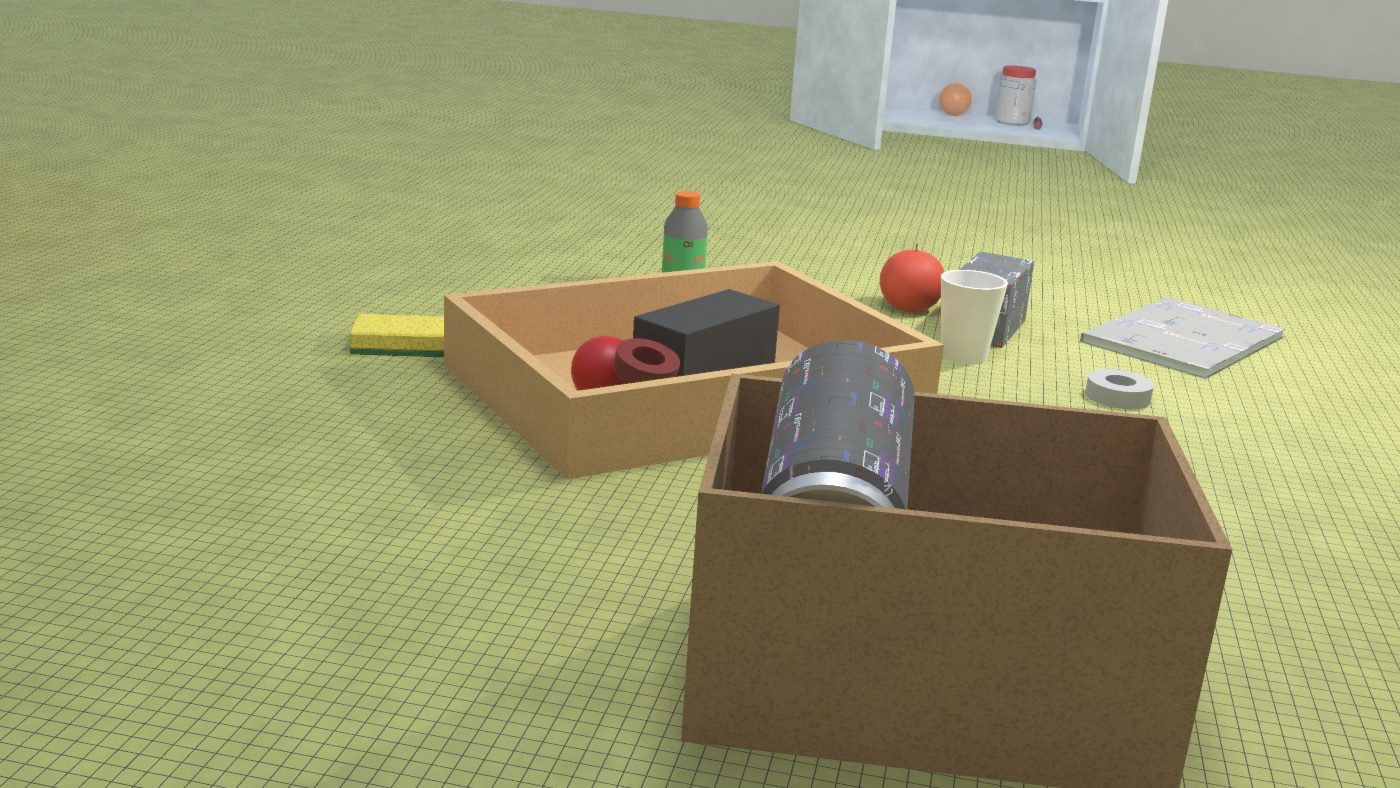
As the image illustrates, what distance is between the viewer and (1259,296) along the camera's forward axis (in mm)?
1894

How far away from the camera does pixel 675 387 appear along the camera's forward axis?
4.102 ft

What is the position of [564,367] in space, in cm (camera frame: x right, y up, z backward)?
(-13.9, 2.7, -147.2)

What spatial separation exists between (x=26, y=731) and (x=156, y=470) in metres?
0.372

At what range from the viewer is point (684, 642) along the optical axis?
992mm

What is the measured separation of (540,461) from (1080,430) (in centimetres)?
48.7

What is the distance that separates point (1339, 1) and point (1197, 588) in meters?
3.685

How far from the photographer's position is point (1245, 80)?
3.852 meters

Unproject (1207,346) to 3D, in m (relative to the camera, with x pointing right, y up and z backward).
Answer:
(0.583, 0.055, -1.644)

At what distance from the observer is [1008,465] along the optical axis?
1001 mm

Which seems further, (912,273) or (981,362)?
(912,273)

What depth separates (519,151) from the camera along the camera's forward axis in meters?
2.440

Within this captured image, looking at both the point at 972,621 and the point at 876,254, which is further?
the point at 876,254

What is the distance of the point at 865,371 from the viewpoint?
89.8cm

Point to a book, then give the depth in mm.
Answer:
(1183,337), 1670 mm

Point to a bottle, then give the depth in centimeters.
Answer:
[685,235], 170.0 centimeters

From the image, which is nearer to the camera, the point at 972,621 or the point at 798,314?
the point at 972,621

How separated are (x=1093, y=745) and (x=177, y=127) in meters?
2.063

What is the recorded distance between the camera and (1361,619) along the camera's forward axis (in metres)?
1.084
